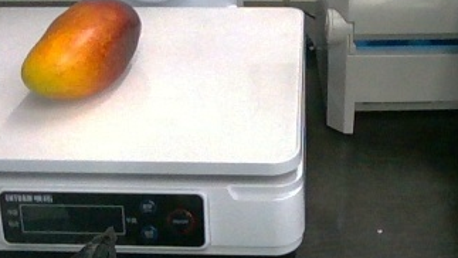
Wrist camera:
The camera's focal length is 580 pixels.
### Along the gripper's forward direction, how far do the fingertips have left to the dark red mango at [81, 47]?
approximately 0.287 meters

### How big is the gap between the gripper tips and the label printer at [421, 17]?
approximately 0.412 meters

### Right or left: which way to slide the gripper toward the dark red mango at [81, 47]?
left

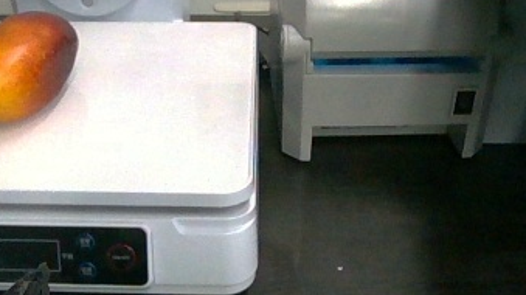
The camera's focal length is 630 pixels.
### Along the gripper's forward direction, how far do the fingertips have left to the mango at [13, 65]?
approximately 0.287 meters

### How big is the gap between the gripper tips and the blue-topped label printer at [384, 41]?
approximately 0.411 meters

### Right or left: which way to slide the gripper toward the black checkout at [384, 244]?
right

